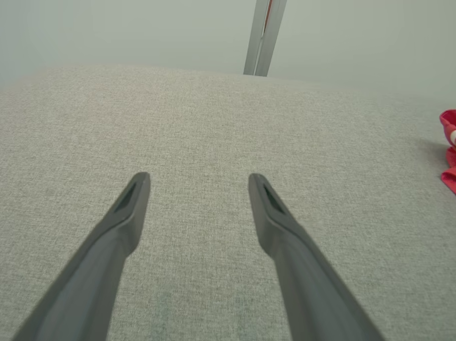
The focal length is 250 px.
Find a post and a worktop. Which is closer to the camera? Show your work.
Post: at (268, 36), depth ≈ 69.4 cm
Worktop: at (192, 126), depth ≈ 28.4 cm
Comparison: 28.4 < 69.4
Closer to the camera: worktop
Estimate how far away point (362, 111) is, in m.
0.338
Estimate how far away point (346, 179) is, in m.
0.231
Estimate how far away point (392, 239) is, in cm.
18.9
